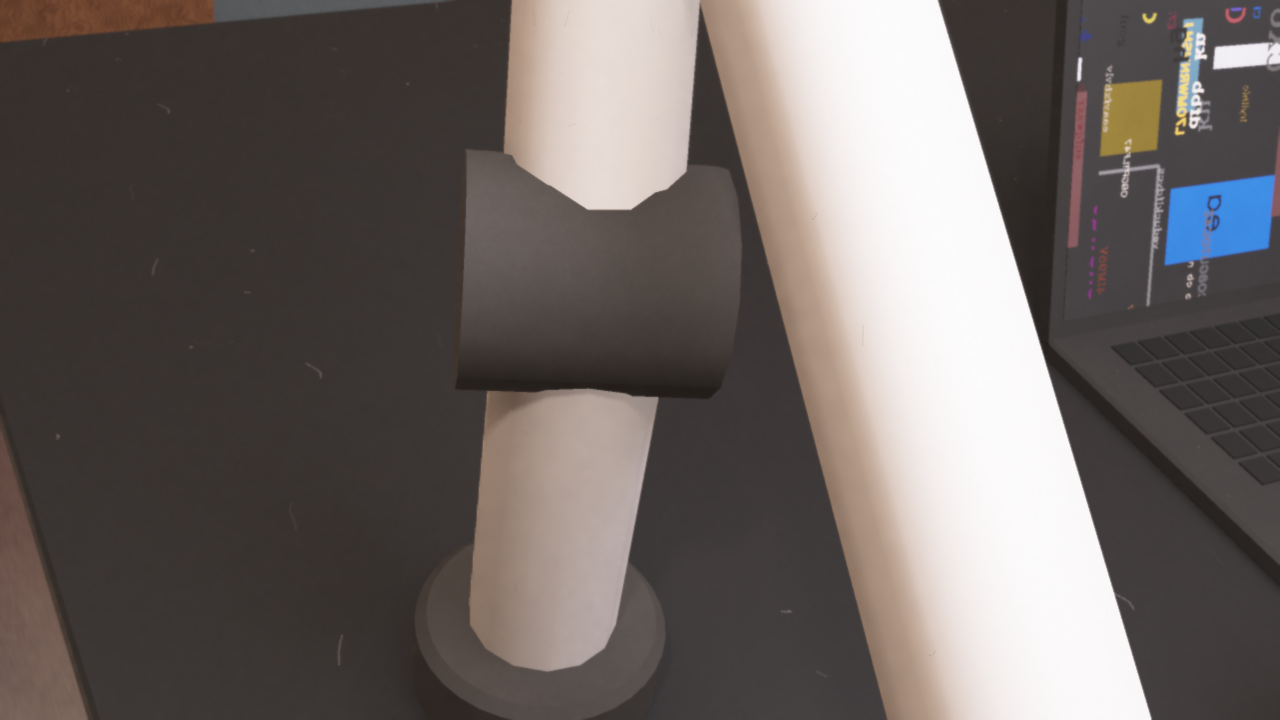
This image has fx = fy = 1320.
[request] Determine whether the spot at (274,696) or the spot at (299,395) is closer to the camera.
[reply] spot at (274,696)
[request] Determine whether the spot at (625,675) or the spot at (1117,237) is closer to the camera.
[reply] spot at (625,675)
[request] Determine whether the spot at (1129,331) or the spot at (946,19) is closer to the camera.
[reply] spot at (1129,331)
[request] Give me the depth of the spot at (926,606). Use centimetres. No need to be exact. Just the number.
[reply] 27
